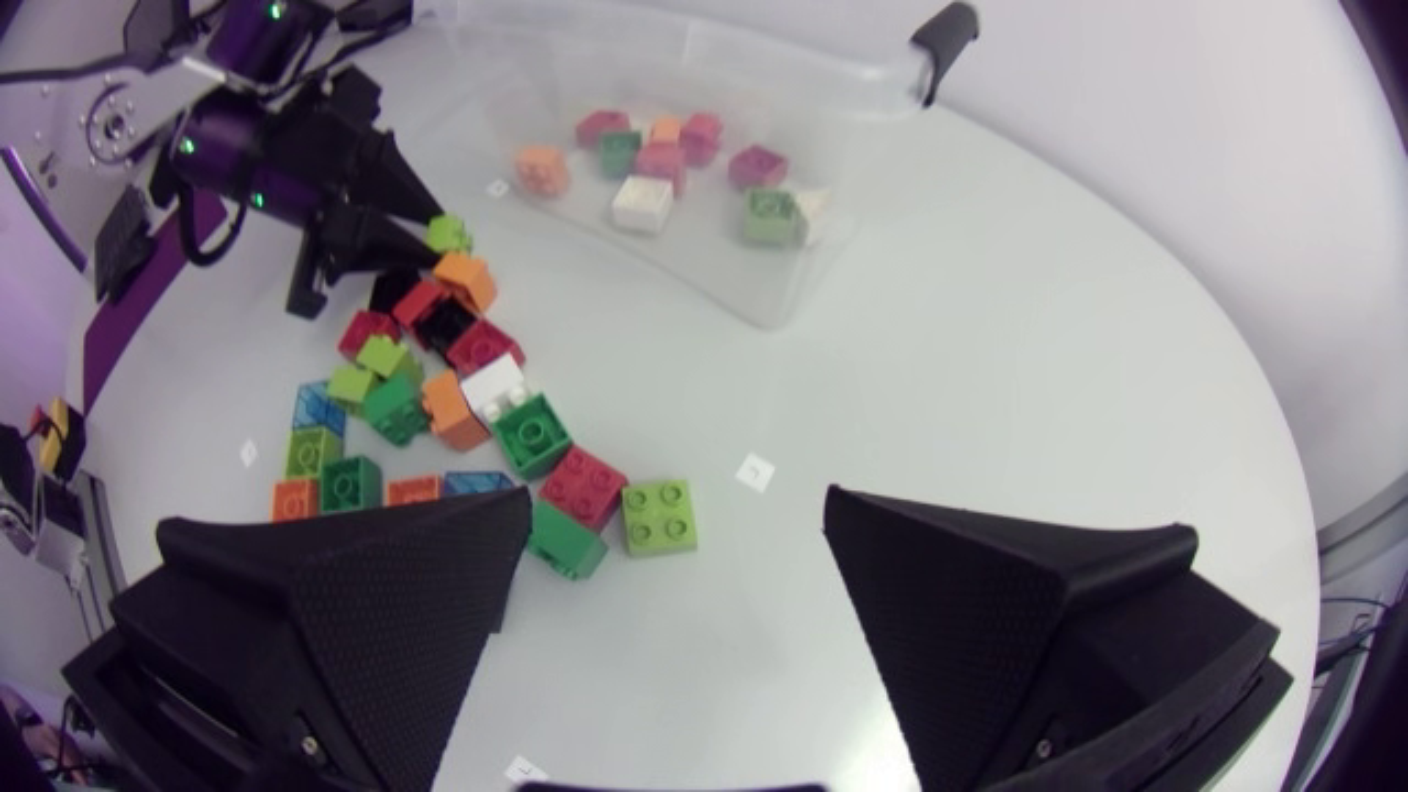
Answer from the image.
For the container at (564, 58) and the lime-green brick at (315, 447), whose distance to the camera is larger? lime-green brick
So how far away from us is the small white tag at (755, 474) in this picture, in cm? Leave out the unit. 24.9
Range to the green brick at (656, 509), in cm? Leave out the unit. 22.1
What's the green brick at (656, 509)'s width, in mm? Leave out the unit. 30
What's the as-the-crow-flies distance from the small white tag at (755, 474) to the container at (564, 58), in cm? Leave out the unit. 22.4
